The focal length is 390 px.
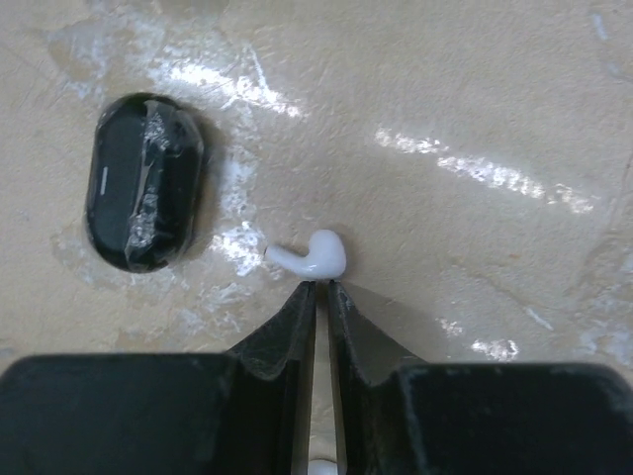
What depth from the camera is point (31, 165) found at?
169mm

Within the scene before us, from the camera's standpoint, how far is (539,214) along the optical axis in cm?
13.6

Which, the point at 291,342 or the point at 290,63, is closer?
the point at 291,342

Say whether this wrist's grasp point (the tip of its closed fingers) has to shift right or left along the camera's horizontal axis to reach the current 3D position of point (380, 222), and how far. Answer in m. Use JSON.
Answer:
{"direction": "right", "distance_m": 0.022}

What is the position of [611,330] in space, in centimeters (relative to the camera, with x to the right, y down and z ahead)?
(10.2, 3.1, 13.7)

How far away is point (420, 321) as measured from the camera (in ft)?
0.488

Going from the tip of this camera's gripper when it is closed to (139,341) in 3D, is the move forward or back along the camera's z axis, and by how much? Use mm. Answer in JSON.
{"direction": "forward", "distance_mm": 23}

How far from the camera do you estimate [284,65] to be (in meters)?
0.144

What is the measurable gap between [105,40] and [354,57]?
0.332ft

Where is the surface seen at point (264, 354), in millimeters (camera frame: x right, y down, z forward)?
(-13, 24, 84)

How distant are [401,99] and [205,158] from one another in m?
0.078

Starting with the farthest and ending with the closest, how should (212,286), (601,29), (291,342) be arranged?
1. (212,286)
2. (601,29)
3. (291,342)

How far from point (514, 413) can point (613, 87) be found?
0.459 feet

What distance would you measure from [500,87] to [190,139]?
0.109 metres

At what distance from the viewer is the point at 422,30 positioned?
13.4 cm

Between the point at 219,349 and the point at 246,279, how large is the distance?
77mm

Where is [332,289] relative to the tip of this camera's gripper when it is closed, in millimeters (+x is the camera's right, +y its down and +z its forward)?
(5, -1, -5)

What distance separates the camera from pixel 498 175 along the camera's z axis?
0.136 meters

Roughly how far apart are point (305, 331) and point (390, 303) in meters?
0.052

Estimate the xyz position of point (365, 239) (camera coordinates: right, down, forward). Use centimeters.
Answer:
(1.6, -0.1, 14.8)

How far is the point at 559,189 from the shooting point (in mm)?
133

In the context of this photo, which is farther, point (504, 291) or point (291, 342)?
point (504, 291)

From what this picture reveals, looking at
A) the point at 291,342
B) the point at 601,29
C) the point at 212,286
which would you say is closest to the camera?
the point at 291,342

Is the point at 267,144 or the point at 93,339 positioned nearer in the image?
the point at 267,144

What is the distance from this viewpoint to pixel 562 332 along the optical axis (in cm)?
14.0

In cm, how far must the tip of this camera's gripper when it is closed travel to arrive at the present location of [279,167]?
5.0

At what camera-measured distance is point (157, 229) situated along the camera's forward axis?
5.42 inches
